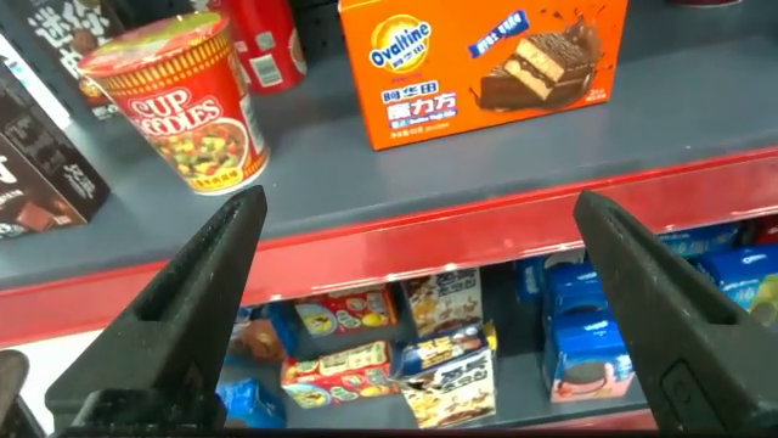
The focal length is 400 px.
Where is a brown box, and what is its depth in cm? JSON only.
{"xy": [55, 190], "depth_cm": 28.8}
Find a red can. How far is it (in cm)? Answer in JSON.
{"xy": [165, 68], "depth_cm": 22.8}
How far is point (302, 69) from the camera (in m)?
0.424
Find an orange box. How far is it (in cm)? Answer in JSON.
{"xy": [466, 66], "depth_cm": 26.3}
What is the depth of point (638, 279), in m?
0.093
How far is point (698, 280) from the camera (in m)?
0.085
